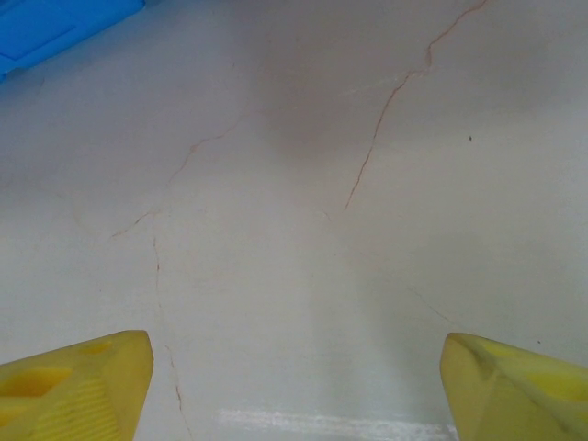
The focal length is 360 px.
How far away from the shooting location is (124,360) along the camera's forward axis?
0.265 ft

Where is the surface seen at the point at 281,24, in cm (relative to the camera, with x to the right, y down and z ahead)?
(-0.6, -11.1, 20.3)

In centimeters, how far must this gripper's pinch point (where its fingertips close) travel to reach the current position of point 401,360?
9.0

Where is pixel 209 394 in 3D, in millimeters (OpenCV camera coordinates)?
(-47, 97, 201)

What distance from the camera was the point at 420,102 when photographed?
0.170 meters

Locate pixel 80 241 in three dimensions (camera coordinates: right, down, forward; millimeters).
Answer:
(-148, 14, 251)

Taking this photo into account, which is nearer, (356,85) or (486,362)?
(486,362)

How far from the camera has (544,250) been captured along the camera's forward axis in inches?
5.75

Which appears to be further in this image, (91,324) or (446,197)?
(91,324)

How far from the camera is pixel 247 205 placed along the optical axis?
0.201m

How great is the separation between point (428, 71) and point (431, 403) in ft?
0.499

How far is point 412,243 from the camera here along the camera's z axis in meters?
0.166

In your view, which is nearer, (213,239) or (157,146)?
(213,239)

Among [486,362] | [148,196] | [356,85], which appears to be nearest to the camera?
[486,362]

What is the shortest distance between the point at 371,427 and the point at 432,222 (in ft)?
0.324

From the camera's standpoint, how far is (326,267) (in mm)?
181

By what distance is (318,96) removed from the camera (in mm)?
191

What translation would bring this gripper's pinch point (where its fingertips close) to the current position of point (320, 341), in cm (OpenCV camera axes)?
(1.2, 2.6, 8.5)

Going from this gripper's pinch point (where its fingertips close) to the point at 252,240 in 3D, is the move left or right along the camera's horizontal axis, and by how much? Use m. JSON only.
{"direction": "left", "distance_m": 0.023}

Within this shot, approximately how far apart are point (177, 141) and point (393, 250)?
0.146m

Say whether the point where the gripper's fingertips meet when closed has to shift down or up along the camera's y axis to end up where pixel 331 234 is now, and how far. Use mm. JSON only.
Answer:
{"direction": "up", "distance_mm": 26}

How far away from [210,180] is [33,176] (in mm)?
166

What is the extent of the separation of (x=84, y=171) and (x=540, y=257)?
277 mm

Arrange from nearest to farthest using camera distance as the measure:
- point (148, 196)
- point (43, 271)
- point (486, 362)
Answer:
point (486, 362) → point (148, 196) → point (43, 271)

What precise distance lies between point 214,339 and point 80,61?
228mm

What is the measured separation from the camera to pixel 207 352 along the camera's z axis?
20.3 cm

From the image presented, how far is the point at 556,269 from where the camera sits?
0.472 feet
